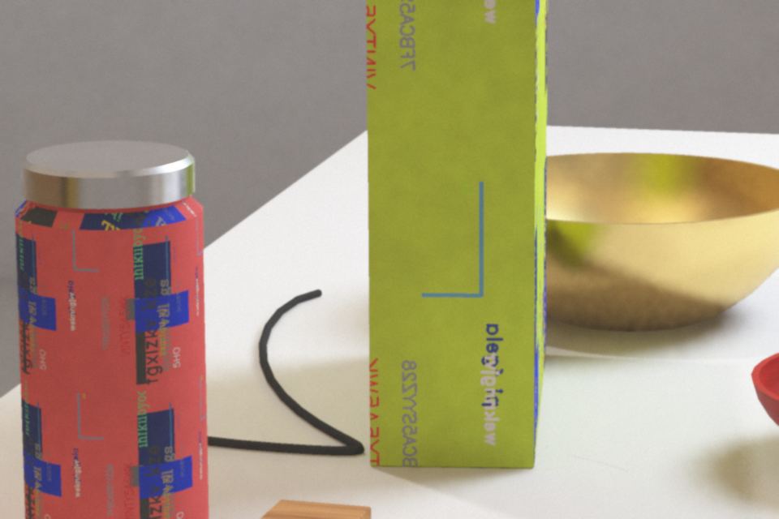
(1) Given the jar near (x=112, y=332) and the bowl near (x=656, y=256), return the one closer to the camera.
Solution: the jar
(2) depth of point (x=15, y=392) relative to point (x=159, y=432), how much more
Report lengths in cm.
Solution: about 24 centimeters
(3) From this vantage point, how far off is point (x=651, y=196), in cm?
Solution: about 159 centimeters
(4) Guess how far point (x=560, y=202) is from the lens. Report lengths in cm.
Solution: about 159 centimeters
